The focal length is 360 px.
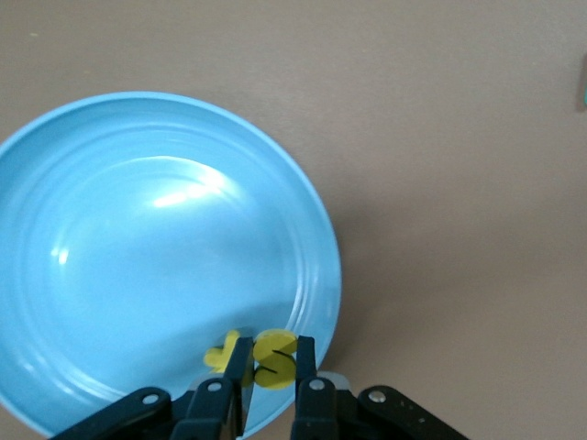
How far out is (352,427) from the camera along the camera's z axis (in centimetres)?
10.6

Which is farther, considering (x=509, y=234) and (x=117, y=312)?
(x=509, y=234)

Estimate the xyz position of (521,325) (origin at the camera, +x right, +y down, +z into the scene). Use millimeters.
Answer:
(148, 67, 232)

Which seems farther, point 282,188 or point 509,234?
point 509,234

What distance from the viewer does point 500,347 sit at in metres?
0.233

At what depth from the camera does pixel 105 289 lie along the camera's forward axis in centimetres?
20.1

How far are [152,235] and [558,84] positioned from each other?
0.259 meters

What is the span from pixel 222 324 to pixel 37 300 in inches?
4.04

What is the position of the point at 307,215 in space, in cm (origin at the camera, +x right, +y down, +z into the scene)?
(0.6, -0.4, 19.4)

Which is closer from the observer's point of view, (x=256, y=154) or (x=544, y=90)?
(x=256, y=154)

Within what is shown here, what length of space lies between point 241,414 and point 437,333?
148 mm

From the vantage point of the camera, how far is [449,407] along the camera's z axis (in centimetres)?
23.4

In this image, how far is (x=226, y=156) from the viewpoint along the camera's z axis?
0.193 m

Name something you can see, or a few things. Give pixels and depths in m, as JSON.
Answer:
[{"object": "blue plate", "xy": [164, 257], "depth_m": 0.203}]

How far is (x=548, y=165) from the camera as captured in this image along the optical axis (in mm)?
221

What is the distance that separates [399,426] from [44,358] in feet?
0.649

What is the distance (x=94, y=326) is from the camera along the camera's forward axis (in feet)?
0.665

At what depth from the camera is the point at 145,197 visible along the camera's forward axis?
0.198 meters
